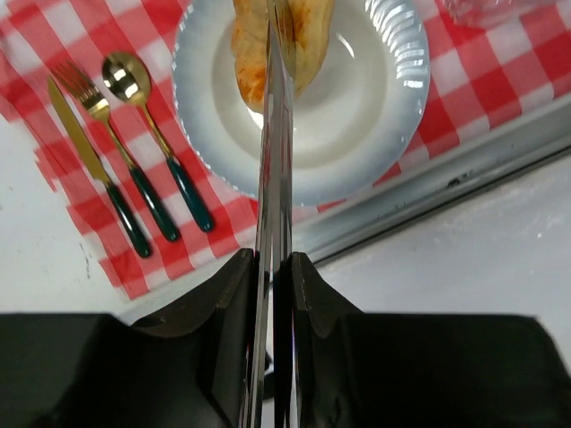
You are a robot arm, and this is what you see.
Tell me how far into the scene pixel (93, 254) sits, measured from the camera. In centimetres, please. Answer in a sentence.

Pixel (93, 254) has a depth from the camera of 36.7 centimeters.

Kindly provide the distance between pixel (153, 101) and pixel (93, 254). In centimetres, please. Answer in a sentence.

The segment joining pixel (153, 101) and pixel (93, 254) has a length of 17.2 centimeters.

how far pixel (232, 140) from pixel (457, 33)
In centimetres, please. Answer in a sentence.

Measured in 3D, the distance from pixel (232, 140) to pixel (457, 33) is 21.4 centimeters.

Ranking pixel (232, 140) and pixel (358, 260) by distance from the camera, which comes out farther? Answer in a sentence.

Of pixel (232, 140) and pixel (358, 260), the camera is farther from pixel (358, 260).

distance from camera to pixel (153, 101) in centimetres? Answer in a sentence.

From where the picture was taken, pixel (153, 101) is about 32.6 centimeters away.

